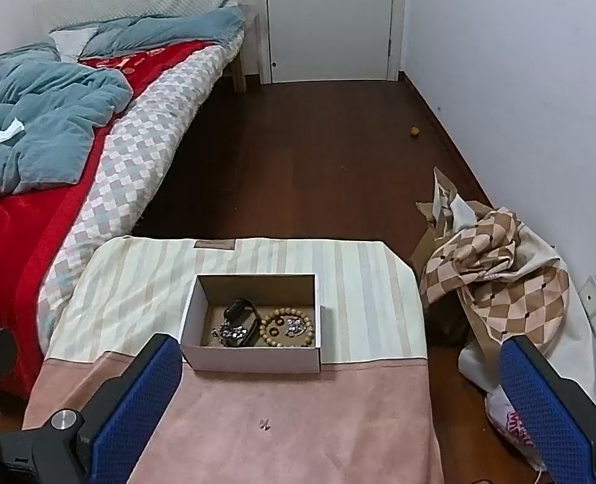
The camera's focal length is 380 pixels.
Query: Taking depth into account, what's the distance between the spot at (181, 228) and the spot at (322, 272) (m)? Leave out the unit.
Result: 0.93
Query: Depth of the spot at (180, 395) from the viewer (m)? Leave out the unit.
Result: 0.47
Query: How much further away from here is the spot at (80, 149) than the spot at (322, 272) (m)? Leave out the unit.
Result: 0.20
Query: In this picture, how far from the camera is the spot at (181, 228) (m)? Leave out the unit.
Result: 1.41
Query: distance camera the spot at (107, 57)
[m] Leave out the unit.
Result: 1.70
